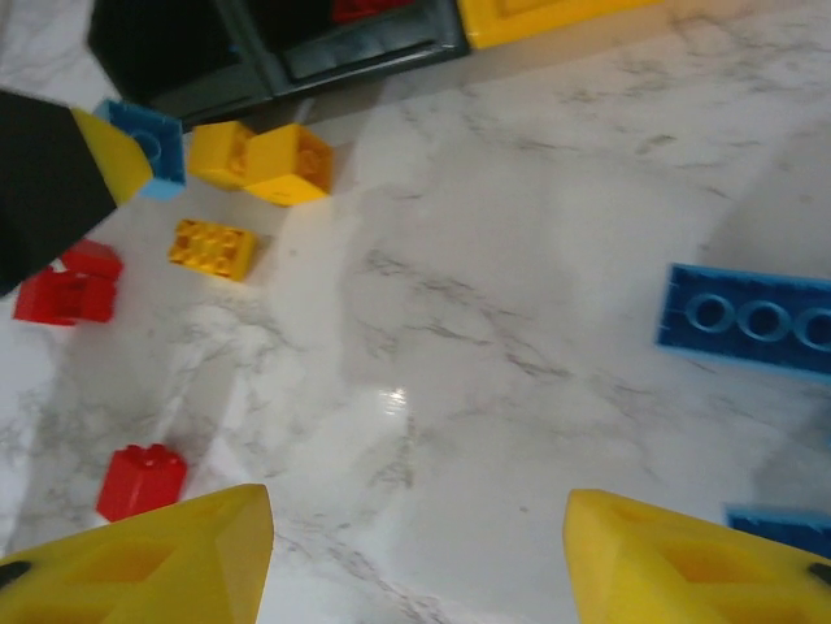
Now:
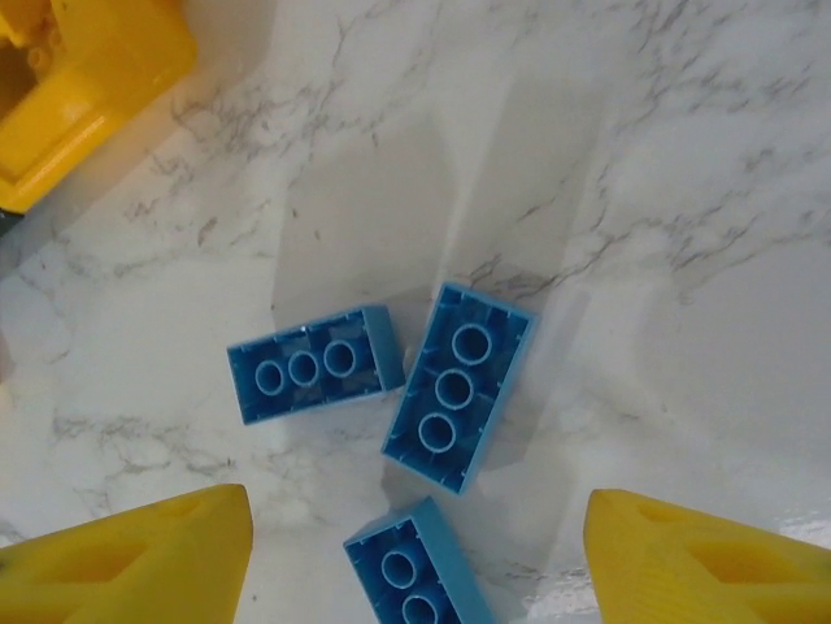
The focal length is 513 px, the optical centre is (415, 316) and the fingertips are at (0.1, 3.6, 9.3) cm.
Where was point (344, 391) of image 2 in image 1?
[804, 364]
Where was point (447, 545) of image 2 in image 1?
out of view
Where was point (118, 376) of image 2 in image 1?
[469, 240]
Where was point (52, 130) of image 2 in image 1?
out of view
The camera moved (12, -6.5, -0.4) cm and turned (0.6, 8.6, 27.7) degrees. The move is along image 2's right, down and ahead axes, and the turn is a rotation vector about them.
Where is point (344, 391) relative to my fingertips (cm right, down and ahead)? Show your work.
In image 1: (804, 364)
Lens distortion: small
Corrected for the turn = (804, 364) rotated by (-0.6, -8.6, -27.7) degrees = (678, 213)
Shift in x = 678 − 344 = 334 px
Pixels from centre = 678 − 415 = 263 px
Depth = (focal length × move right − pixels from centre × move ahead) / shift = (513 × 12 − 263 × (-0.4)) / 334 = (6156 − (-105.2)) / 334 = 6261.2 / 334 = 18.7 cm
Right of the camera = (x − centre x) × depth / focal length = (344 − 415) × 18.7 / 513 = -2.6 cm
Down from the camera = (y − centre y) × depth / focal length = (391 − 316) × 18.7 / 513 = 2.7 cm
Offset = (right, down, depth) − fingertips = (-2.6, 2.7, 18.7) − (0.1, 3.6, 9.3) = (-2.7, -0.9, 9.4) cm
Between the fingers? no
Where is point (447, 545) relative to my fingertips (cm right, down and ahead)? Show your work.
In image 1: out of view, so can't triangulate
Estimated depth ≈ 18.1 cm
Right of the camera = (x − centre x) × depth / focal length = (447 − 415) × 18.1 / 513 = 1.1 cm
Down from the camera = (y − centre y) × depth / focal length = (545 − 316) × 18.1 / 513 = 8.1 cm
Offset = (right, down, depth) − fingertips = (1.1, 8.1, 18.1) − (0.1, 3.6, 9.3) = (1.0, 4.5, 8.8) cm
Between the fingers? no
